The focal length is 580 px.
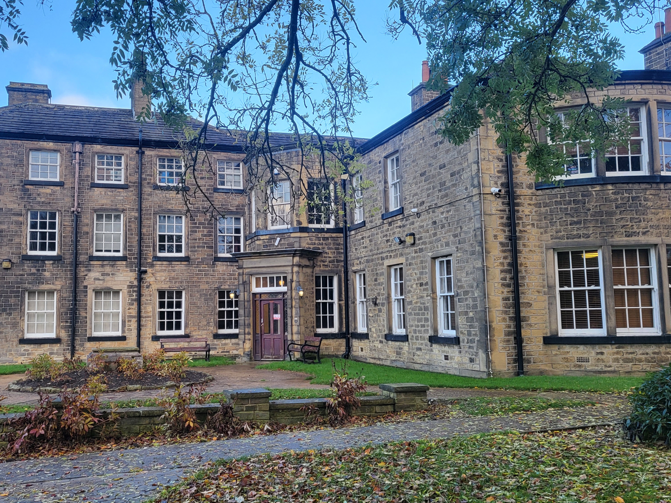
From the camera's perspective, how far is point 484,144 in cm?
1384

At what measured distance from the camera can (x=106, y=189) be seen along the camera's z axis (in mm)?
21561

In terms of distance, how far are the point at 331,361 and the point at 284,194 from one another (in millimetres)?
6185

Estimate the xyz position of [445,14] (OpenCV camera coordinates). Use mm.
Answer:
(1380, -2989, 7362)

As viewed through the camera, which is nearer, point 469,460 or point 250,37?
point 469,460

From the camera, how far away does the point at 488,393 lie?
11.2 metres

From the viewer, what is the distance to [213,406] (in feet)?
26.3

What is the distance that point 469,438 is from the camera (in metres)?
7.06

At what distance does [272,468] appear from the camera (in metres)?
5.91

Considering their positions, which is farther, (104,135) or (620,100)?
(104,135)

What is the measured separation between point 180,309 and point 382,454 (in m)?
17.0

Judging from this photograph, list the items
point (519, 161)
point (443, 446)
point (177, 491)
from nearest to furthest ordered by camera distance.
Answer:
point (177, 491), point (443, 446), point (519, 161)

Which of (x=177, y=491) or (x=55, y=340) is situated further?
(x=55, y=340)

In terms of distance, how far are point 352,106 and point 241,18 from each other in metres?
2.06

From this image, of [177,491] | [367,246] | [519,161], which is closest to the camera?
[177,491]

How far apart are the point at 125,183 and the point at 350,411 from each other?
642 inches

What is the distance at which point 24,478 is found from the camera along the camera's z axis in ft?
18.8

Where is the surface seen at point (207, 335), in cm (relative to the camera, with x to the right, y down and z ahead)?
(-502, 327, 2226)

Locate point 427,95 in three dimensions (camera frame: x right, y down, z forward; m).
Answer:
(2.99, -5.12, 19.10)

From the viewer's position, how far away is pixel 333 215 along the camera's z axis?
67.1ft

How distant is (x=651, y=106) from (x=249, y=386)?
11258 millimetres

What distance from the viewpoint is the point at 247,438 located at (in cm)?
752

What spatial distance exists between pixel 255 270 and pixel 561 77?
14.1 metres
